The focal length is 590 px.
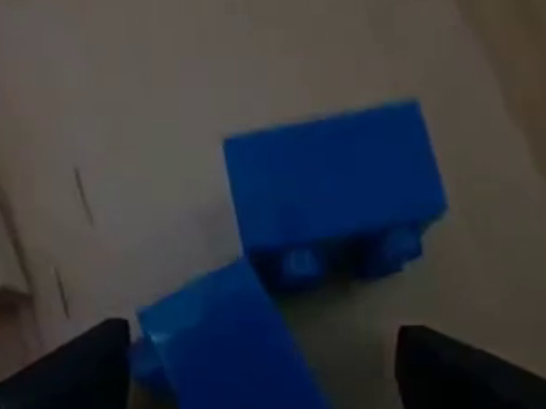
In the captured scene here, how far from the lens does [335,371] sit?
0.376 feet

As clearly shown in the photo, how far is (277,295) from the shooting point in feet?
0.389

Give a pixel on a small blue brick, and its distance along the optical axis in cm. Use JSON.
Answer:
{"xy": [242, 380], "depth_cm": 8.3}

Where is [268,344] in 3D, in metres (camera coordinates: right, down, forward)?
(-0.001, 0.020, 0.084)

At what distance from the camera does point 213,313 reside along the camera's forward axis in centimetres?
8.5

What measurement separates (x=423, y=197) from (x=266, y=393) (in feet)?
0.123

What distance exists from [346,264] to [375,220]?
0.078ft

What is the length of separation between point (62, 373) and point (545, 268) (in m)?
0.094

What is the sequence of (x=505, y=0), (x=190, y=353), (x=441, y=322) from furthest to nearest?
1. (x=505, y=0)
2. (x=441, y=322)
3. (x=190, y=353)

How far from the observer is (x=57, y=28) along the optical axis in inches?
5.32

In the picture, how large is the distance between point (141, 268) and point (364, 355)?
4.8 cm

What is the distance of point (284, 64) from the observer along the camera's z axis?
0.133 m

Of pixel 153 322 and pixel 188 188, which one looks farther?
pixel 188 188

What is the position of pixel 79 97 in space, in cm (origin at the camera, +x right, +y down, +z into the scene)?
(-4.4, -2.4, 13.0)

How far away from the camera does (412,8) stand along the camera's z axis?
5.42 inches

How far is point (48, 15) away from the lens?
0.136m

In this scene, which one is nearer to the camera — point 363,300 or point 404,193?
point 404,193

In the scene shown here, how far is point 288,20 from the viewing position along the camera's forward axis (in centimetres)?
13.6
